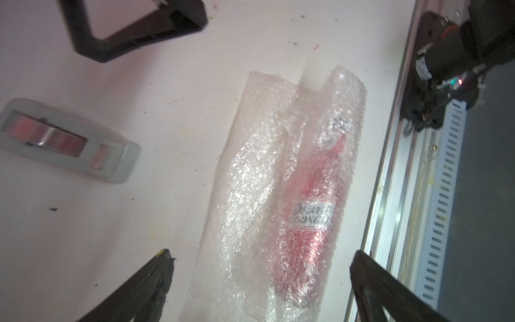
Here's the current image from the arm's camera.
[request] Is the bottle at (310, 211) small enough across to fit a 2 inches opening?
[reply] no
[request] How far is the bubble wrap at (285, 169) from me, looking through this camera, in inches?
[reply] 9.6 inches
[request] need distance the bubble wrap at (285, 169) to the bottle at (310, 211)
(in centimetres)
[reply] 6.4 centimetres
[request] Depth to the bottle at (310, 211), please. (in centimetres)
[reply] 20.1 centimetres
